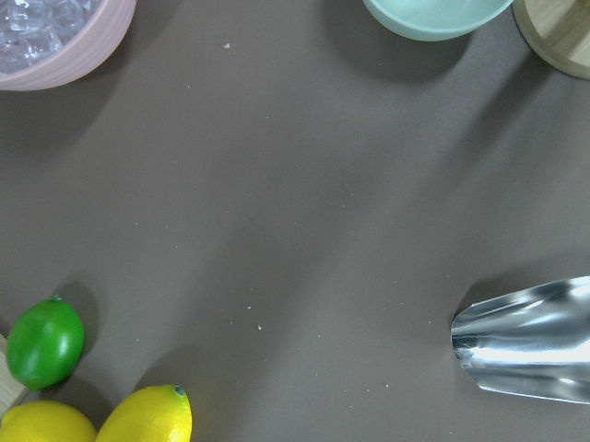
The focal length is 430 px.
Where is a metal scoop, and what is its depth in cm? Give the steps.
Location: (521, 343)
Edge pixels: (520, 291), (520, 394)
Span in pixels = 394 − 291 = 103 px
Physical span ≈ 8.6 cm
Depth = focal length × physical span / span in pixels = 430 × 8.6 / 103 = 35.9 cm
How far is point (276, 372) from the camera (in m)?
0.368
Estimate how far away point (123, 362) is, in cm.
37.4
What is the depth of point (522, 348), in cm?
34.5
